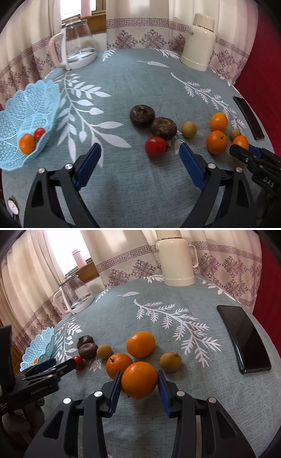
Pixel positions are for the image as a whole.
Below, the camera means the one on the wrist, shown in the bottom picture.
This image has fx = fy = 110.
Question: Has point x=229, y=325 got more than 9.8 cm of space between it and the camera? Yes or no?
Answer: yes

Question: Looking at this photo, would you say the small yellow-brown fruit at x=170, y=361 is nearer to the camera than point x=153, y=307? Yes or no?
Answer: yes

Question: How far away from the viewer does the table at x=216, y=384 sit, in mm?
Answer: roughly 103 mm

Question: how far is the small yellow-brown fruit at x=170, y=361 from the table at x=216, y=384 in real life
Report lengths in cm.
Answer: roughly 7.0 cm

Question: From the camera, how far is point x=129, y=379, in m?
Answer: roughly 0.098 m

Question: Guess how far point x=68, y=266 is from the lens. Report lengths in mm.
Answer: roughly 584 mm

